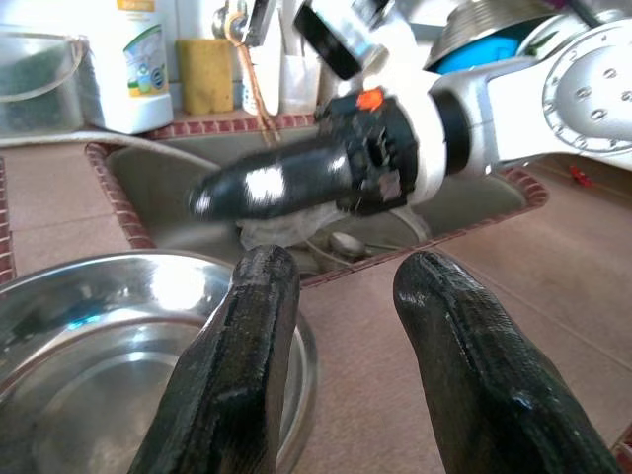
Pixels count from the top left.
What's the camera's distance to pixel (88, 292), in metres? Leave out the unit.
0.178
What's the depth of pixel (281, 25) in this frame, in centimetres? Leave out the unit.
50.1
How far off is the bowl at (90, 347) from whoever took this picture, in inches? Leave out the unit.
6.8
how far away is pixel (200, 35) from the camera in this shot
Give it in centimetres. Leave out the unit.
51.2
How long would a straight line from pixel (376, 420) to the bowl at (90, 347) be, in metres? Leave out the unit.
0.126
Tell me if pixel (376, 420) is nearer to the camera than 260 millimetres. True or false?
true
